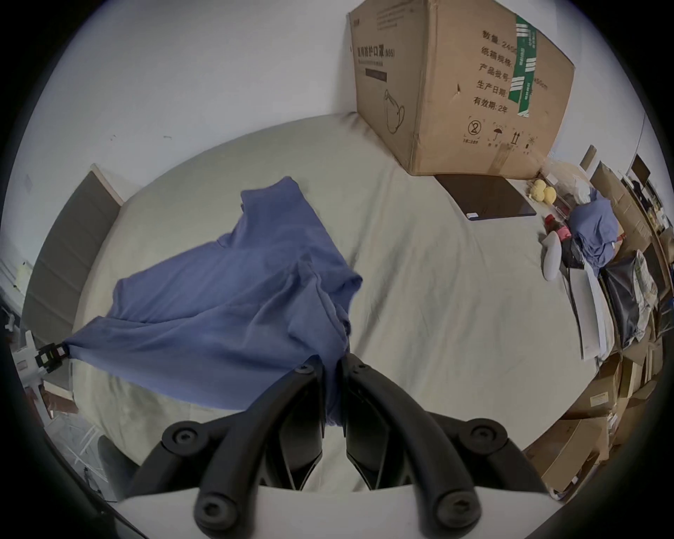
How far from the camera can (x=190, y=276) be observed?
1.017ft

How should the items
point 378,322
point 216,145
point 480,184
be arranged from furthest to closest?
point 216,145 → point 480,184 → point 378,322

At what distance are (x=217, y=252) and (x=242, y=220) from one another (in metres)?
0.080

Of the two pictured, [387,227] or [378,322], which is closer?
[378,322]

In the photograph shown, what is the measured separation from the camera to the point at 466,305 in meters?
0.266

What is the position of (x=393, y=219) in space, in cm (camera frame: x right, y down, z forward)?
(10.6, -9.5, 35.8)

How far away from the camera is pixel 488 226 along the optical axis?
0.339 m

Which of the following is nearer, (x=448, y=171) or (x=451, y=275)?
(x=451, y=275)

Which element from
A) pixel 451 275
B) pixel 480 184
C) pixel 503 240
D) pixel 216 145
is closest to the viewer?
pixel 451 275

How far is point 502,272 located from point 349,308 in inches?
11.44

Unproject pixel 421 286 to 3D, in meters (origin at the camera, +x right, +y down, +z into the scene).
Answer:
(0.129, 0.025, 0.288)

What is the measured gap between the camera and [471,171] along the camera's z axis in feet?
1.455

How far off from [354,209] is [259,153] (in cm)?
43.7

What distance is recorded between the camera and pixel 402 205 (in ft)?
1.235

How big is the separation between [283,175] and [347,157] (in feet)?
0.580

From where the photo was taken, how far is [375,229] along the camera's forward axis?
348 millimetres

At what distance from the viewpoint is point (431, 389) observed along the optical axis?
0.215m

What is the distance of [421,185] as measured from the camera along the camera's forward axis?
0.409 m

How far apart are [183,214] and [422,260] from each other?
60.9 centimetres

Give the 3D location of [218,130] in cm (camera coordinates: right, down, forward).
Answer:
(-55.1, -64.8, 66.7)

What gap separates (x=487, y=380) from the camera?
206mm

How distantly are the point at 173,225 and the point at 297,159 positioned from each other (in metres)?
0.397

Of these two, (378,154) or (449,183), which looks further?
(378,154)
